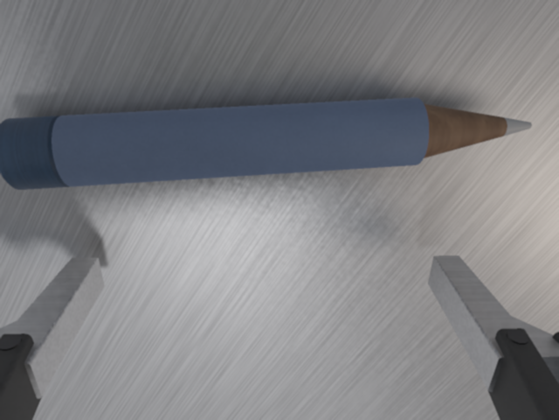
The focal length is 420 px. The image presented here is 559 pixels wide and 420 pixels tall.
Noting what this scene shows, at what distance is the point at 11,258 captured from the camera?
135 millimetres

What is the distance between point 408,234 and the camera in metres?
0.145

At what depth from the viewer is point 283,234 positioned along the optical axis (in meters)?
0.141

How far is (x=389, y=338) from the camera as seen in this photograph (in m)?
0.166

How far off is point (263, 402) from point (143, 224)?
94 mm

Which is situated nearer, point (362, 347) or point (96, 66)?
point (96, 66)

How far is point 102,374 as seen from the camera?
160 mm

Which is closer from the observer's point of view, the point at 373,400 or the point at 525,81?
the point at 525,81

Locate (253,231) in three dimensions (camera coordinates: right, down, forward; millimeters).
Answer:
(-9, 7, 139)

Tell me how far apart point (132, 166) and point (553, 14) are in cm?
12.3

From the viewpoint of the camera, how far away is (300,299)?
0.503 ft

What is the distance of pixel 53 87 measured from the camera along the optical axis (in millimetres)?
114

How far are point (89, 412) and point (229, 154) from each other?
0.130m

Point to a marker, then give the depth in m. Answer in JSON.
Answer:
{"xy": [235, 141], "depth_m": 0.106}

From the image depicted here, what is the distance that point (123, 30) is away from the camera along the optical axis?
11.0 cm

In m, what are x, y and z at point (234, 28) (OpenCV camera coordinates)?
(-0.012, -0.049, 0.112)

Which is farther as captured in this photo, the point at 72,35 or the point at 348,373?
the point at 348,373

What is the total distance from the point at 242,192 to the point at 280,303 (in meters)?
0.046
